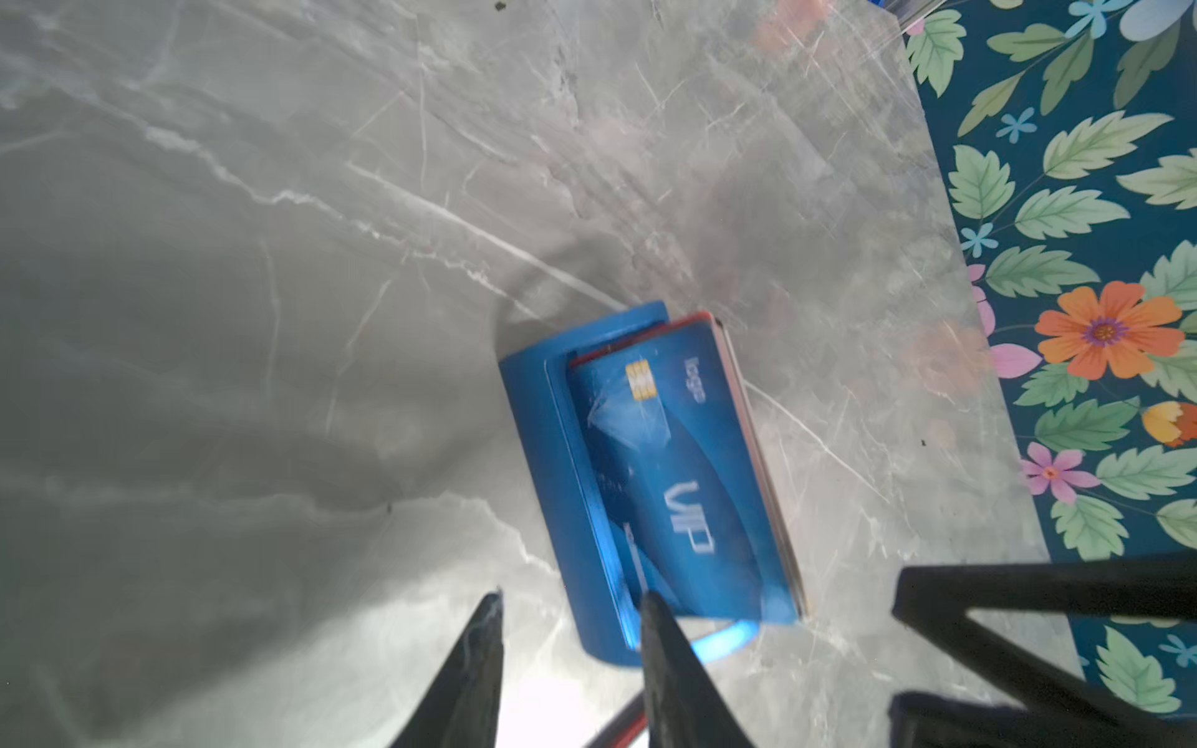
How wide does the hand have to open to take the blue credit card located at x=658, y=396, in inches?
Roughly 2.1 in
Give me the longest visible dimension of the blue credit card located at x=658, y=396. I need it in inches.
Roughly 3.3 in
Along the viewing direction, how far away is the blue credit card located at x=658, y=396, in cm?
Roughly 12.7 cm
